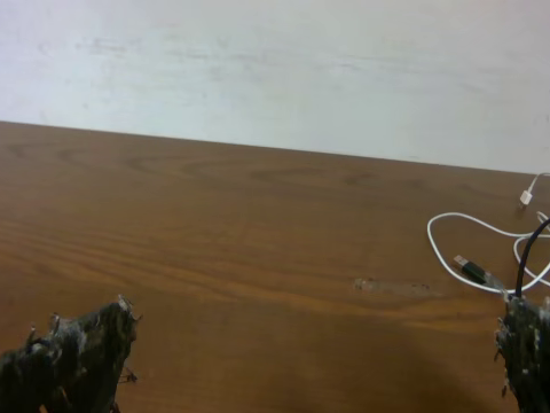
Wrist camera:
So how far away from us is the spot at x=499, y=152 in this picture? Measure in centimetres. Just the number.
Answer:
55.6
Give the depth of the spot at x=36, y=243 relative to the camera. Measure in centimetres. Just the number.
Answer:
40.7
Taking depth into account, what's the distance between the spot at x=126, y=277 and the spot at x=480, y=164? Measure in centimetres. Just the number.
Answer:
53.2
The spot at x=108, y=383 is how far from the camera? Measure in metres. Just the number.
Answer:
0.093
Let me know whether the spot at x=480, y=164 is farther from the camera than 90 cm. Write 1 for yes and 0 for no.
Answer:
0
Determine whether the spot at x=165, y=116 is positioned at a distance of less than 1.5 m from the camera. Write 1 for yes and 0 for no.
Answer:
1
